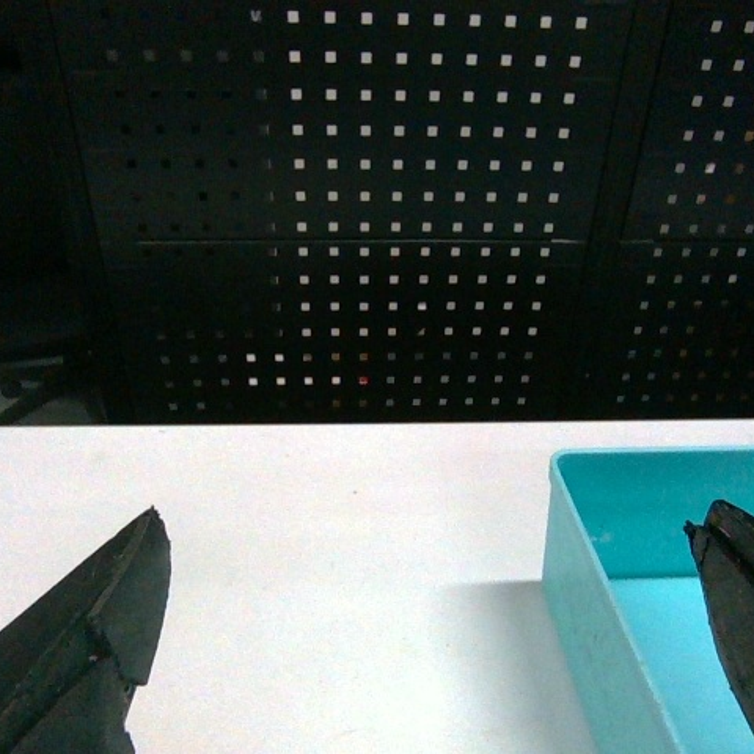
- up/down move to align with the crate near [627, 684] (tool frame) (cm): down 16.6
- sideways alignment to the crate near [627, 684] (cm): right 9.4
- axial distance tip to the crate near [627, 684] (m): 0.088
